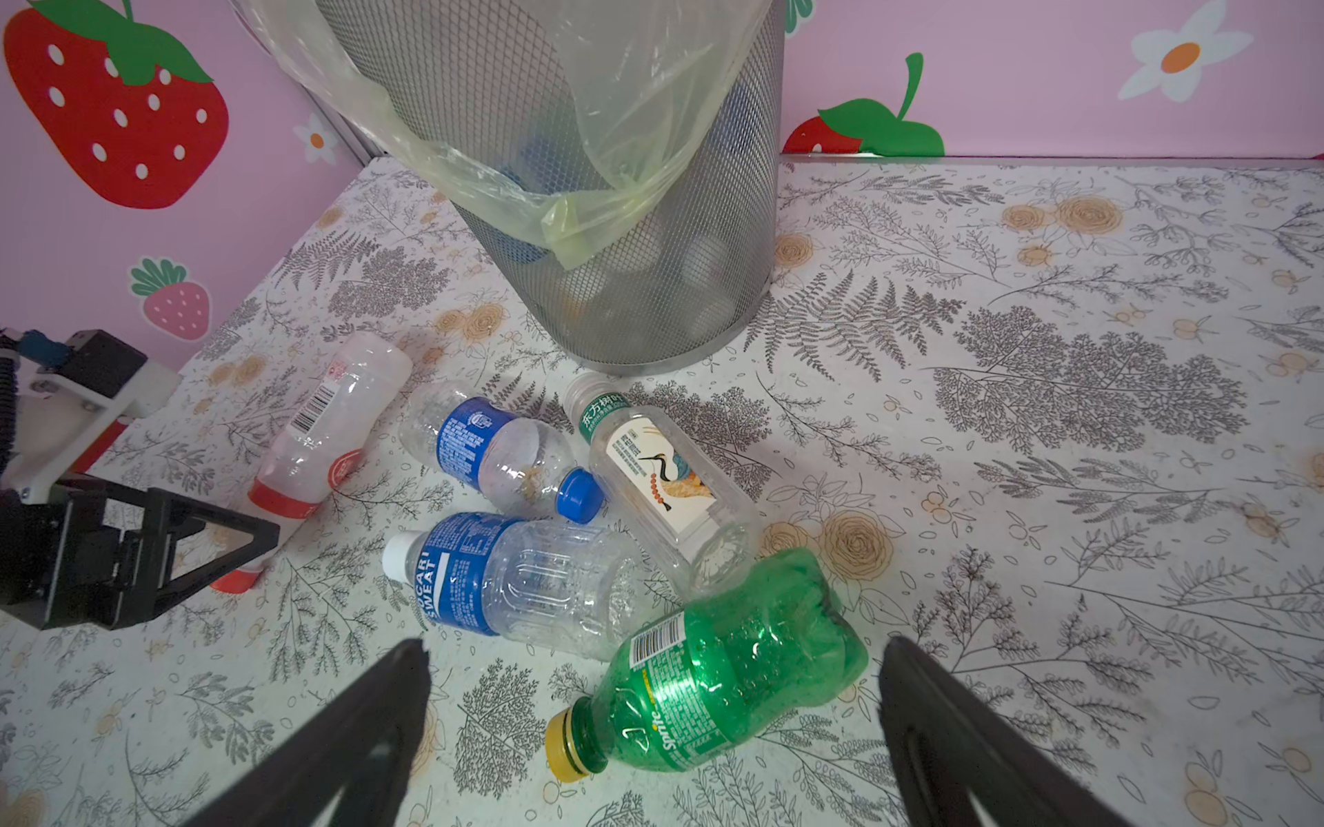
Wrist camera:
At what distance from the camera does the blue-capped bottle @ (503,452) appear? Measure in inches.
11.7 inches
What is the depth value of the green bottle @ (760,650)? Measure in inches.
7.9 inches
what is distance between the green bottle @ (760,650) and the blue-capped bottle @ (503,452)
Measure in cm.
18.7 centimeters
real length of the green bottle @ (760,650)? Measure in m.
0.160 meters
